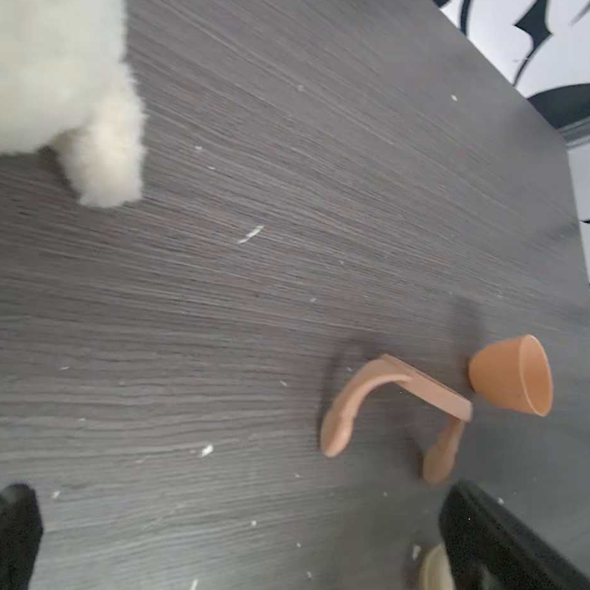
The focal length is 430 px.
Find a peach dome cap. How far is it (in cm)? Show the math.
Pixel: (514, 374)
Edge pixels: (473, 389), (550, 372)
Apparent size = √((550 − 473)² + (389 − 372)²) = 79 px
Physical size ≈ 6.5 cm
Depth = focal length × physical size / apparent size = 430 × 6.5 / 79 = 35.4 cm
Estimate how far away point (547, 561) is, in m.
0.066
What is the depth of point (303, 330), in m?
0.272
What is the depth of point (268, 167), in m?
0.280
